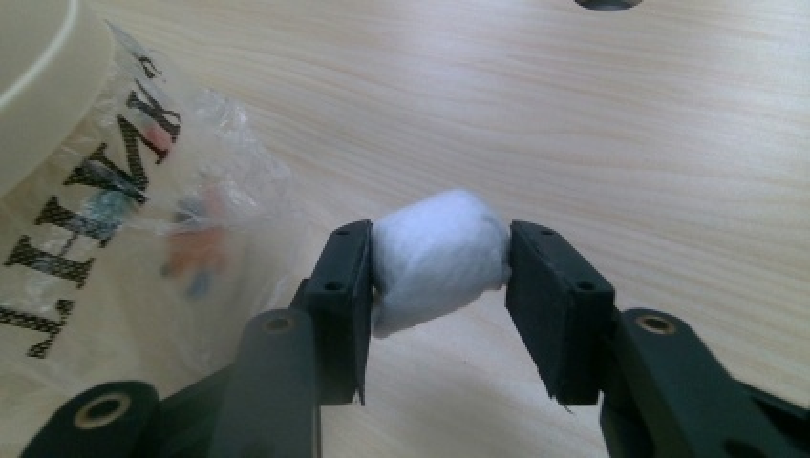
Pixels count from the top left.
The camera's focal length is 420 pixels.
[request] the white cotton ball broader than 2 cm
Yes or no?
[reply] yes
